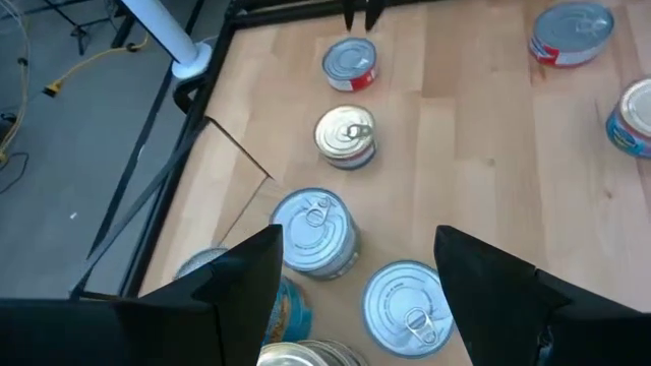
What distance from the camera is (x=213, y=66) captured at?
62.7cm

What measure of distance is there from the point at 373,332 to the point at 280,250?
8.96 inches

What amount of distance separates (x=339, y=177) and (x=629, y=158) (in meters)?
0.336

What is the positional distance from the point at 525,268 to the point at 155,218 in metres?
0.542

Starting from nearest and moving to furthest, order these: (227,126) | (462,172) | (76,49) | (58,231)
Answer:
1. (462,172)
2. (227,126)
3. (58,231)
4. (76,49)

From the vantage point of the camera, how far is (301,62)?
0.584m

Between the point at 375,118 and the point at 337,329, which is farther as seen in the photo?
the point at 375,118

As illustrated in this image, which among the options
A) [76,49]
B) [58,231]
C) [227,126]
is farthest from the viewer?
[76,49]

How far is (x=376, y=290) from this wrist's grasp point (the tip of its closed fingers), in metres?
0.220

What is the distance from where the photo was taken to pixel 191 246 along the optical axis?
48.8 cm

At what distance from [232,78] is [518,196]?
1.690 ft

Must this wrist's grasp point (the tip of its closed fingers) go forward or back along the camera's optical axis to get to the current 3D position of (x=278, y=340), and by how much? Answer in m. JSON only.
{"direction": "forward", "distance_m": 0.169}

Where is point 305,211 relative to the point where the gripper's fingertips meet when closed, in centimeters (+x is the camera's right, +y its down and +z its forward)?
(-3.4, 0.6, 22.6)

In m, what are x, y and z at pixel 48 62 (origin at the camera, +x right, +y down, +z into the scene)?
(-2.505, -1.111, 2.907)

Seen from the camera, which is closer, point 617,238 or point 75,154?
point 617,238

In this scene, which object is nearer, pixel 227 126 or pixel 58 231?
pixel 227 126

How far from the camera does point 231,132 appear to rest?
0.561m

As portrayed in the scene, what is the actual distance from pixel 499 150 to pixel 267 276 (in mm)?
402

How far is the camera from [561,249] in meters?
0.345

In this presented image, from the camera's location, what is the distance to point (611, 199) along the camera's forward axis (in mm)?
350

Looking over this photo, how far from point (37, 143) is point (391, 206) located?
303.9cm

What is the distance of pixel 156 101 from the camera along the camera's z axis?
7.300ft

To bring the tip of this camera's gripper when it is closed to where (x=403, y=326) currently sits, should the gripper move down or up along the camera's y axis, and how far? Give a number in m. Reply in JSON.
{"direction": "down", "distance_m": 0.105}

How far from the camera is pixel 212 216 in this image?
1.640 feet

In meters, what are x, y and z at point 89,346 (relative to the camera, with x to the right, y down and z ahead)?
(-0.026, 0.017, 0.036)

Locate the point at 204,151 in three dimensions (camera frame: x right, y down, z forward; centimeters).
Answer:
(-21.1, -6.0, 56.1)

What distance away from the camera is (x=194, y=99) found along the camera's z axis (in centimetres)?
59.9
